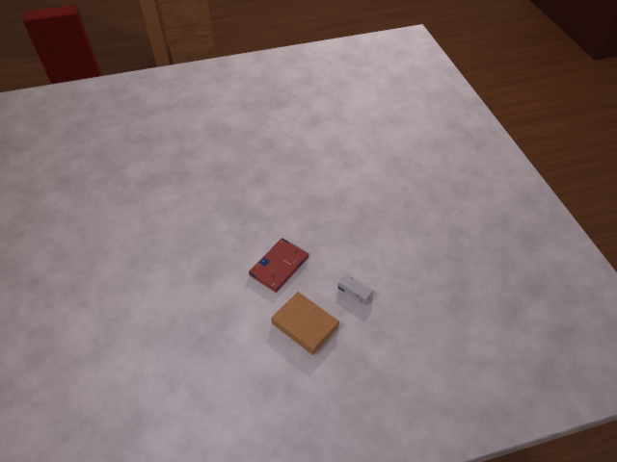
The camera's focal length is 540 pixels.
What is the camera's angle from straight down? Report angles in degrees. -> around 39 deg
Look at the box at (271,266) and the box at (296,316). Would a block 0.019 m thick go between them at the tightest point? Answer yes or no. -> yes
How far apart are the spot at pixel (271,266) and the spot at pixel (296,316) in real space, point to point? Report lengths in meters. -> around 0.119 m
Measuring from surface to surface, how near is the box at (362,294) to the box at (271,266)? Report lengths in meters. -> around 0.083 m
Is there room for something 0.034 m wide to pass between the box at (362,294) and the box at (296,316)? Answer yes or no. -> yes
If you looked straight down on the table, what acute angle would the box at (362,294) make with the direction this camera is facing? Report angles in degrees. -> around 52 deg
